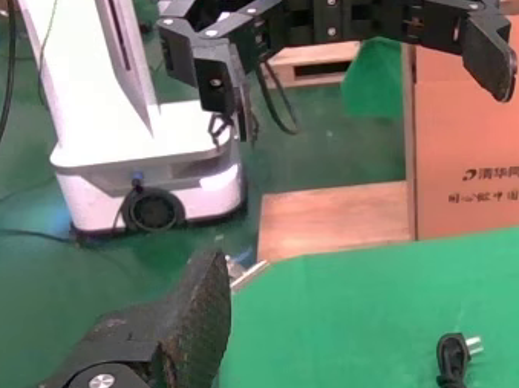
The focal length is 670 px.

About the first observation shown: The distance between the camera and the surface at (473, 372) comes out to 0.72 meters.
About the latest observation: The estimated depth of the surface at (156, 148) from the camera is 2.30 meters.
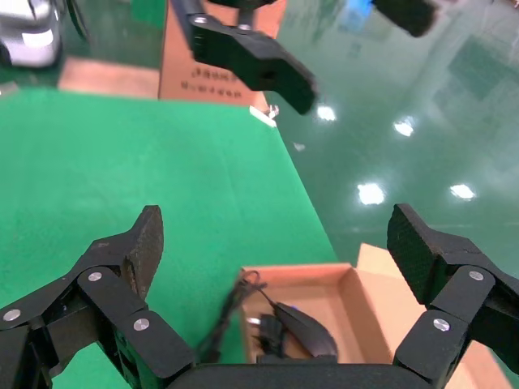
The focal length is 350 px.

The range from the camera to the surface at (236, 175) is 0.68 meters.
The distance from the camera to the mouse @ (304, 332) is 0.46 meters.
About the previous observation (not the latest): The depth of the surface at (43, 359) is 1.99 meters.
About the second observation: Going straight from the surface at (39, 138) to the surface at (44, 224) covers 0.20 meters.
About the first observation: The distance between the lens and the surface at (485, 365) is 0.73 meters.
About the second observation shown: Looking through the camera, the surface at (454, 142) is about 2.45 meters away.
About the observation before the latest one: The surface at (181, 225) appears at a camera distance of 2.45 meters.
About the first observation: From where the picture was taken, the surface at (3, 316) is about 2.19 meters away.
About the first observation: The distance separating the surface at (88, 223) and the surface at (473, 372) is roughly 1.89 meters.
